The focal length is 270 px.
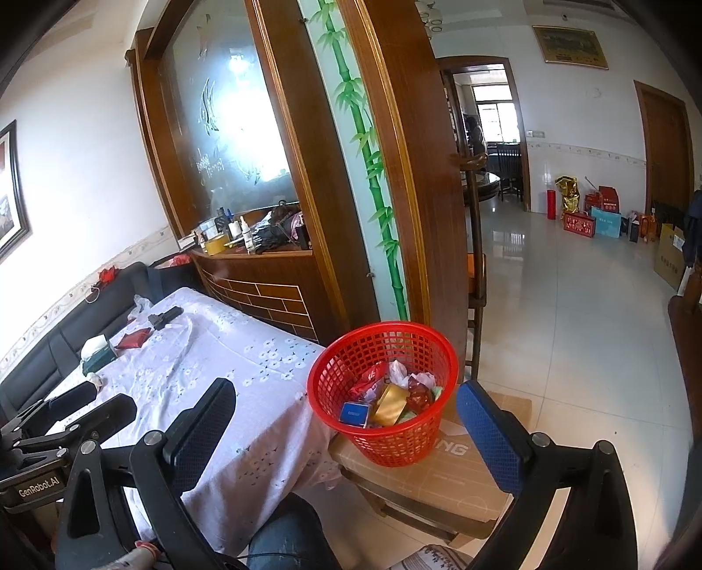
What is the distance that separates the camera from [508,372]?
116.1 centimetres

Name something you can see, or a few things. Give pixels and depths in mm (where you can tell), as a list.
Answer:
- red mesh basket (386, 390)
- tiled floor (570, 315): 1315 mm
- table (228, 355): 523 mm

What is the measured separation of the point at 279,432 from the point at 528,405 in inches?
17.90

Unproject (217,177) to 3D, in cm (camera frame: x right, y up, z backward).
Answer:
(-58.9, 58.1, -103.7)

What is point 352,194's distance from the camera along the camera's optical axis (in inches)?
25.99

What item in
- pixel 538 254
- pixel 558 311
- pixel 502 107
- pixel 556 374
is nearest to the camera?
pixel 556 374

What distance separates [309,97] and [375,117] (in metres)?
0.25

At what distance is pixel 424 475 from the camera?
14.26 inches

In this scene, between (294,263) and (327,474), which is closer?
(327,474)

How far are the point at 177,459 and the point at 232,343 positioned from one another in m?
0.53

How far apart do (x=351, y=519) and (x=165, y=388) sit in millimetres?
805

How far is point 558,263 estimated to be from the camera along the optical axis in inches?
72.09

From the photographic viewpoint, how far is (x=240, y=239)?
88.5 centimetres

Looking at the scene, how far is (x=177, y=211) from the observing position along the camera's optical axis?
1.32m

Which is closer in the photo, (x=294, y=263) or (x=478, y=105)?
(x=294, y=263)

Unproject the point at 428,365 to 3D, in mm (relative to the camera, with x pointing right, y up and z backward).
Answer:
(135, -100, -418)

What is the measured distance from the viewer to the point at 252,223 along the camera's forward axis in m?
1.05

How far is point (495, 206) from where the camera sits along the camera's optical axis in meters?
3.46
